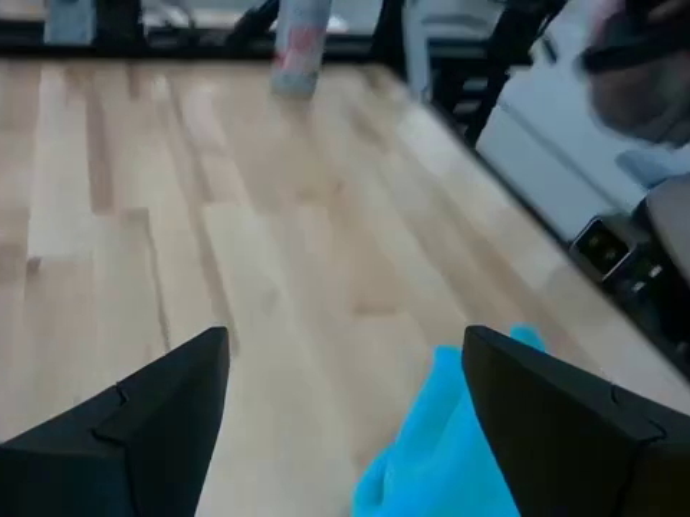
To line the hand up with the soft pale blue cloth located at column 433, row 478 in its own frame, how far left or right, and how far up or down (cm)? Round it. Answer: 5 cm right, 12 cm down
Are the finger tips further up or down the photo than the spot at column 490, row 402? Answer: up
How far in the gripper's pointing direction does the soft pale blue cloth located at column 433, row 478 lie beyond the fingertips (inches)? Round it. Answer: 3 in
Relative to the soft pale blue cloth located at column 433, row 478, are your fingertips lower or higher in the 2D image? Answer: higher
